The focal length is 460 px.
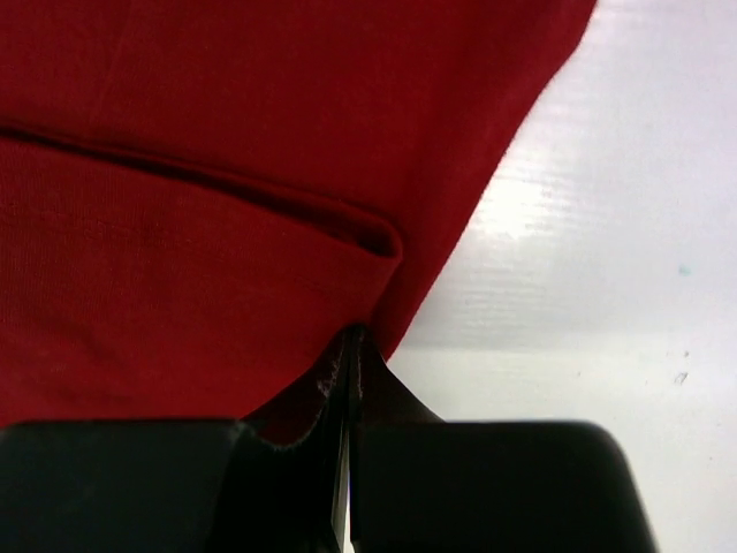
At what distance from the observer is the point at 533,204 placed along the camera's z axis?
0.410 feet

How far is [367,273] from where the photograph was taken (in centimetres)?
13.1

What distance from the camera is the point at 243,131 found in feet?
0.377

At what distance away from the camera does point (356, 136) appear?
115 mm

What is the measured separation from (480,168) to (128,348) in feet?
0.392

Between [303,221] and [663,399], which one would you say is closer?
[303,221]

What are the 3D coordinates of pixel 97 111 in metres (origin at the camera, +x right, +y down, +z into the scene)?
(-0.069, -0.042, 0.113)

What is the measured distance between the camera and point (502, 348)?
0.151 m

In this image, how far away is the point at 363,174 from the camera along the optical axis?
120 millimetres

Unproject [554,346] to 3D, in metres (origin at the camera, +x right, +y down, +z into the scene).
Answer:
(0.061, 0.022, 0.150)

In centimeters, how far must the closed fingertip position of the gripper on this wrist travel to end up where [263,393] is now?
3.7

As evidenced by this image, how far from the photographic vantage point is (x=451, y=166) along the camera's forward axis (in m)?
0.118

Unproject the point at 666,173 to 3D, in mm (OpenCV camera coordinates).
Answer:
(78, -28, 119)

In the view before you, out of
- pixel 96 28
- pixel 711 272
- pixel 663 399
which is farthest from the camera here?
pixel 663 399

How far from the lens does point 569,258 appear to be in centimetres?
13.3

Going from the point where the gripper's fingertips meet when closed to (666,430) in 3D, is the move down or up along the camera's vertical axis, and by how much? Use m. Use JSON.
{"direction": "down", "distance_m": 0.037}

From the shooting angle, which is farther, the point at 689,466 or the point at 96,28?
the point at 689,466

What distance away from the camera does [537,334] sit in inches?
5.83

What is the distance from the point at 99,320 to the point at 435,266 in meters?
0.104

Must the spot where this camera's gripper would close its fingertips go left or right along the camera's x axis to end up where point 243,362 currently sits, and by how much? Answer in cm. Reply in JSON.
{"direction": "left", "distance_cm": 3.6}

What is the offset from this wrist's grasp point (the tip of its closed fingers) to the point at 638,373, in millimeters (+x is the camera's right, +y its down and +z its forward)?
(97, 13, 6)

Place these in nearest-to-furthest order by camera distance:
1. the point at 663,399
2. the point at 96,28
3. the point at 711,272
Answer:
the point at 96,28, the point at 711,272, the point at 663,399

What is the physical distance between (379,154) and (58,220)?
91 millimetres

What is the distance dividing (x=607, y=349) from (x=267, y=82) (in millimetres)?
132

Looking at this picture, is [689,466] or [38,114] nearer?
[38,114]

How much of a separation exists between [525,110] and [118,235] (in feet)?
0.373
